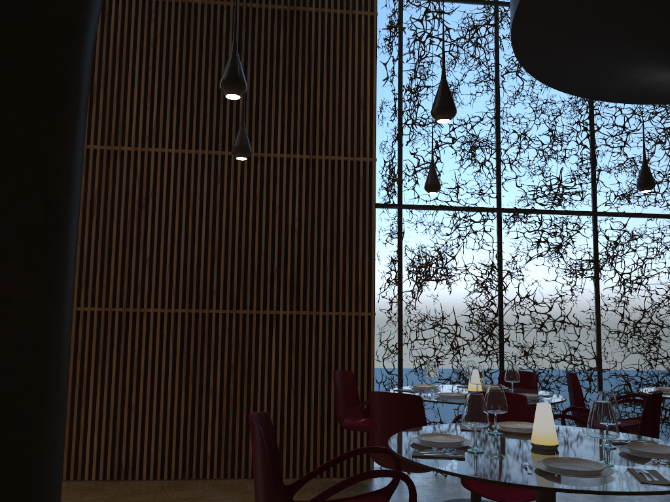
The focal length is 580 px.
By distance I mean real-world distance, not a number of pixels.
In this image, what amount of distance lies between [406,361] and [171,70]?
4.67 meters

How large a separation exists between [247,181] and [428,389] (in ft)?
10.7

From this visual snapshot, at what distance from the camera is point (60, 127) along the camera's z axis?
1471mm

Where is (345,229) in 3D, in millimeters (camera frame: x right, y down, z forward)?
(133, -462, 7140)

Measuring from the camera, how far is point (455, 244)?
770 centimetres

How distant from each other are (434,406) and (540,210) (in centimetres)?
289

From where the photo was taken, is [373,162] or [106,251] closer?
[106,251]

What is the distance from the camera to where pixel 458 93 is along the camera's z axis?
26.0 ft

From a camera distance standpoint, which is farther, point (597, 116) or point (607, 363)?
point (597, 116)

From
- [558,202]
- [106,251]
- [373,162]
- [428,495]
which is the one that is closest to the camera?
[428,495]

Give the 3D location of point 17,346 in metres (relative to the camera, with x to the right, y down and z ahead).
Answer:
(-0.75, 0.19, 1.37)

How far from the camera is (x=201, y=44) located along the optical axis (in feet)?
23.6

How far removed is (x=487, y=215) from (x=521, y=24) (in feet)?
10.1

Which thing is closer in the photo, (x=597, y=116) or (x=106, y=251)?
(x=106, y=251)

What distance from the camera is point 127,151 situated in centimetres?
696

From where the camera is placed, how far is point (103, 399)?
6640 mm

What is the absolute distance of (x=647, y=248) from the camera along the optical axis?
7.71m

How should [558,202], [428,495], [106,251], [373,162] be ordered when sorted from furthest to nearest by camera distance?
1. [558,202]
2. [373,162]
3. [106,251]
4. [428,495]

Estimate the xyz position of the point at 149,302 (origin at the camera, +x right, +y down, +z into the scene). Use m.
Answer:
(-2.18, 0.43, 6.80)

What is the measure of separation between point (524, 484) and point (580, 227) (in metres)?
5.86

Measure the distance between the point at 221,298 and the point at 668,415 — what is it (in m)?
6.10

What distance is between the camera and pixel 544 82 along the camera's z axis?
18.7ft

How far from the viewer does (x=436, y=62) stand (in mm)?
7613
